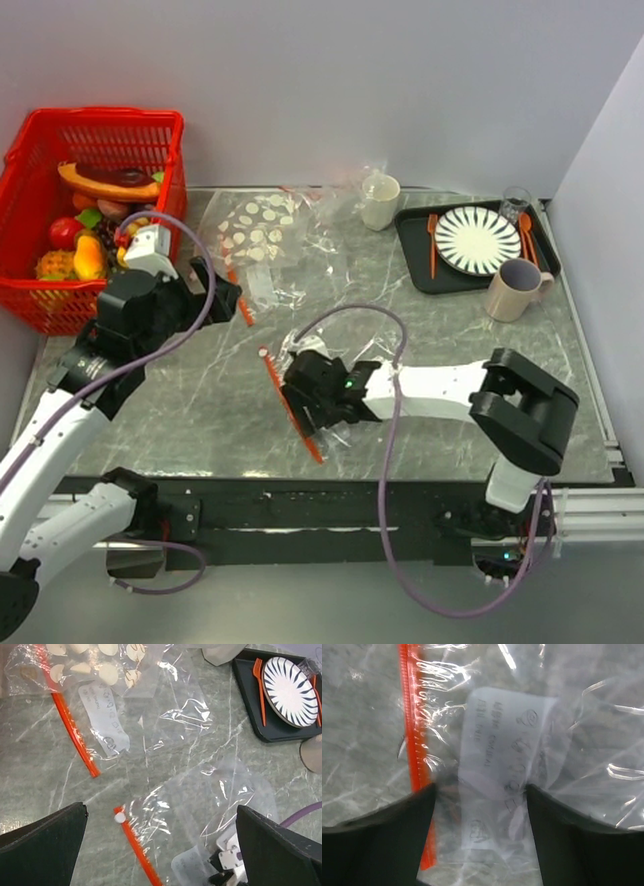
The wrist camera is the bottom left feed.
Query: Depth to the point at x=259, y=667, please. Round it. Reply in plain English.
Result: Roughly 0.66 meters.
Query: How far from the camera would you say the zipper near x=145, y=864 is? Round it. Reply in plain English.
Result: 0.39 meters or so.
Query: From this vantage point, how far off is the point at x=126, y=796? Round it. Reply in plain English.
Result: Looks like 0.42 meters.
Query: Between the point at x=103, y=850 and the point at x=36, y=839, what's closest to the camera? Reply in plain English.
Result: Pretty sure it's the point at x=36, y=839.
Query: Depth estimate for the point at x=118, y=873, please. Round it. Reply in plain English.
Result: 0.37 meters.
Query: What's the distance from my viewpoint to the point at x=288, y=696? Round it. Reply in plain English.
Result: About 0.68 meters.
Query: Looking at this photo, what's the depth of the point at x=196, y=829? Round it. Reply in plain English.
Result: 0.45 meters.
